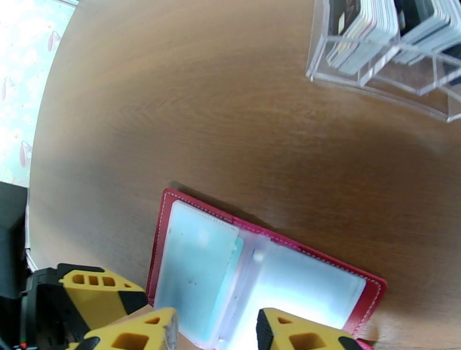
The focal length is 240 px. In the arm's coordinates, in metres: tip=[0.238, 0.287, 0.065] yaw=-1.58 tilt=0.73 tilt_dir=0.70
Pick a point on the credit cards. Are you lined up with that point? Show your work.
Credit cards: pixel (369, 29)
Going straight down, the gripper lands at: (276, 276)
Error right in the image ~ 0.064 m
Error up in the image ~ 0.112 m
Image right, in the arm's axes = (cos(yaw), sin(yaw)) = (cos(-1.58), sin(-1.58)) = (-0.009, -1.000)
Image up, in the arm's axes = (-sin(yaw), cos(yaw)) = (1.000, -0.009)
Move = error right * image right + error up * image up = 0.064 * (-0.009, -1.000) + 0.112 * (1.000, -0.009) = (0.111, -0.065) m
New position = tip + move = (0.238, 0.287) + (0.111, -0.065) = (0.349, 0.222) m
Distance to move = sqrt(0.111**2 + (-0.065)**2) = 0.129 m
Lined up (within 0.02 m)? 0.129 >= 0.02, so no
